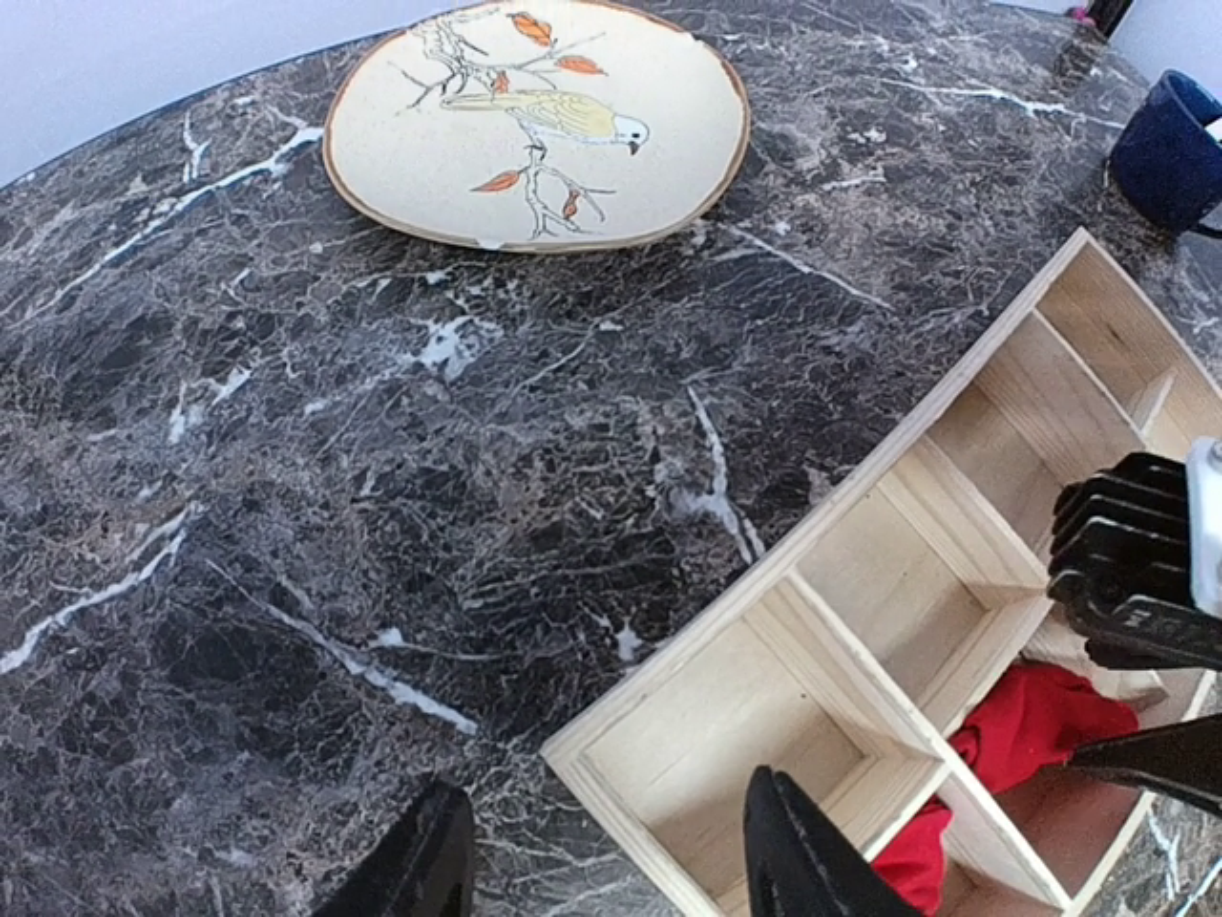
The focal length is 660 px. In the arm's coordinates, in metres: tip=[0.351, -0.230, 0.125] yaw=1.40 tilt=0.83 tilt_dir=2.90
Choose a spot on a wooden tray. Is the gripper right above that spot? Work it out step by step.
Wooden tray: at (833, 669)
Spot straight below the gripper: (580, 766)
Offset right in the image: about 0.074 m
Offset up in the image: about 0.026 m
Image right, in the arm's axes = (cos(yaw), sin(yaw)) = (cos(1.40), sin(1.40)) = (0.170, 0.985)
Image up, in the arm's axes = (-sin(yaw), cos(yaw)) = (-0.985, 0.170)
Move = offset right * image right + offset up * image up = 0.074 * (0.170, 0.985) + 0.026 * (-0.985, 0.170) = (-0.013, 0.077) m
Target = tip + move = (0.351, -0.230) + (-0.013, 0.077) = (0.338, -0.153) m
Length of the move = sqrt((-0.013)^2 + 0.077^2) = 0.078 m
Lined up (within 0.02 m)? 0.078 >= 0.02, so no
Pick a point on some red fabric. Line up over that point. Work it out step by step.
Red fabric: at (1041, 711)
Spot straight below the gripper: (580, 766)
Offset right in the image: about 0.149 m
Offset up in the image: about 0.001 m
Image right, in the arm's axes = (cos(yaw), sin(yaw)) = (cos(1.40), sin(1.40)) = (0.170, 0.985)
Image up, in the arm's axes = (-sin(yaw), cos(yaw)) = (-0.985, 0.170)
Move = offset right * image right + offset up * image up = 0.149 * (0.170, 0.985) + 0.001 * (-0.985, 0.170) = (0.024, 0.147) m
Target = tip + move = (0.351, -0.230) + (0.024, 0.147) = (0.375, -0.083) m
Length of the move = sqrt(0.024^2 + 0.147^2) = 0.149 m
Lined up already (within 0.02 m)? 0.149 >= 0.02, so no
